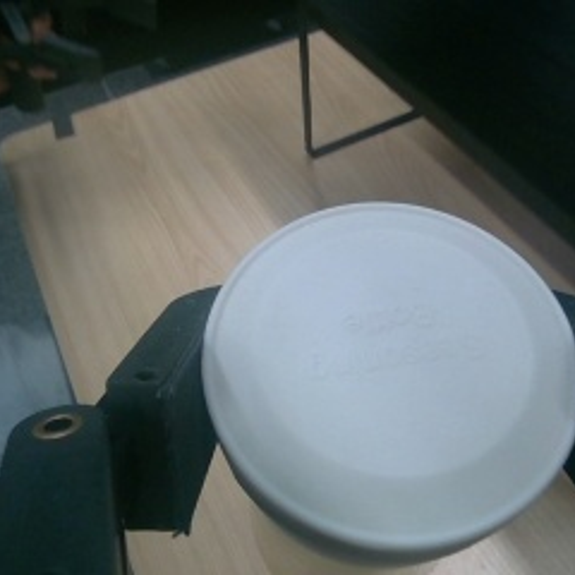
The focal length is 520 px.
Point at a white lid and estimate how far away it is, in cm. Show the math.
Position in the image: (391, 372)
Endpoints: (219, 437), (567, 321)
Size in the image = sqrt((567 - 219)^2 + (437 - 321)^2) = 367 px
Actual size ≈ 6.1 cm
Depth = focal length * actual size / size in the image = 520 * 6.1 / 367 = 8.6 cm
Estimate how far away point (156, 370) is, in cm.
7.4
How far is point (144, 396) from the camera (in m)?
0.070
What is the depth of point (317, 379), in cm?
8.4
